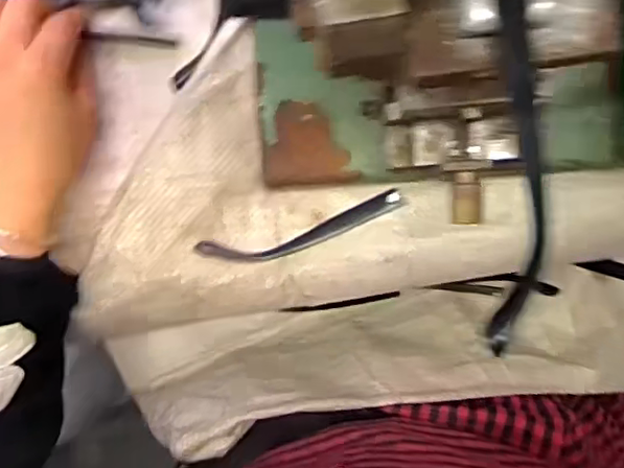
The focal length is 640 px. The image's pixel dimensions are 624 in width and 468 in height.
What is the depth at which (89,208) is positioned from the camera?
0.482 metres

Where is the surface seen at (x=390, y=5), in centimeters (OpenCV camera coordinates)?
(2.8, -8.3, 23.3)

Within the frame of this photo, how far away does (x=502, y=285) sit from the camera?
53.9 centimetres

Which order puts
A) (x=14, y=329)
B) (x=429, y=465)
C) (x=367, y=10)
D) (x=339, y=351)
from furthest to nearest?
(x=339, y=351) → (x=14, y=329) → (x=429, y=465) → (x=367, y=10)

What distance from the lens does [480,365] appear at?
0.467 meters

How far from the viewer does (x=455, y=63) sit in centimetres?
24.7

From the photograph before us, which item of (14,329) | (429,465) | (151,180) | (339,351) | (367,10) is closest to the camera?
(367,10)

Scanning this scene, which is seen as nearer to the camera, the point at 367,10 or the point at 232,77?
the point at 367,10

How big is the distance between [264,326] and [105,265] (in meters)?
0.164

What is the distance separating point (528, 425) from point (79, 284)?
1.040ft

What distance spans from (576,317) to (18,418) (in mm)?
428

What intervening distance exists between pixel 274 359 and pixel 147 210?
0.164m

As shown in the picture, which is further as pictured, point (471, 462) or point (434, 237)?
point (434, 237)

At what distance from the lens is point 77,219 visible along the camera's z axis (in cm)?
48.8

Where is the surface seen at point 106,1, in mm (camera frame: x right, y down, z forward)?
(-146, -165, 452)

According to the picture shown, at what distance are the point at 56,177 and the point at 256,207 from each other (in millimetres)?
135

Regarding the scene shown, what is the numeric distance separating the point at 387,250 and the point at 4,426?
0.267 meters

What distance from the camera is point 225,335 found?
1.798 ft

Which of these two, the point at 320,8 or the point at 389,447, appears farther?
the point at 389,447

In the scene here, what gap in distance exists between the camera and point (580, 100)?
39.9cm

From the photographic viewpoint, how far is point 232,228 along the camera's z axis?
1.458ft

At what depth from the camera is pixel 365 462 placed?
0.343 metres

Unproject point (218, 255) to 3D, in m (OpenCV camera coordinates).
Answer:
(-0.064, 0.015, 0.439)
